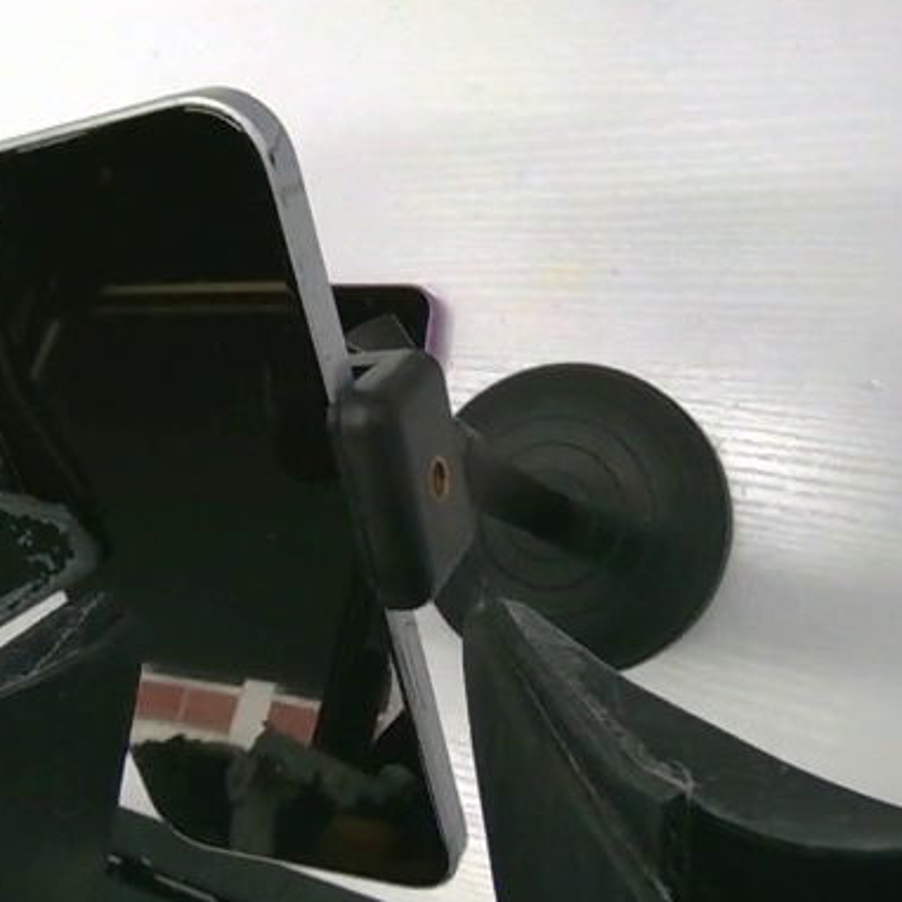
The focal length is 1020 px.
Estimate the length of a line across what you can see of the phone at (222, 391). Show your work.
Real size: about 14.0 cm
Edges: (117, 113), (408, 882)
Size in the image = sqrt((408 - 117)^2 + (882 - 113)^2) = 822 px
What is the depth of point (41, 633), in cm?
12.2
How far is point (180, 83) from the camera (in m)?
0.48
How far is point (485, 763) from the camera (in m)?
0.14
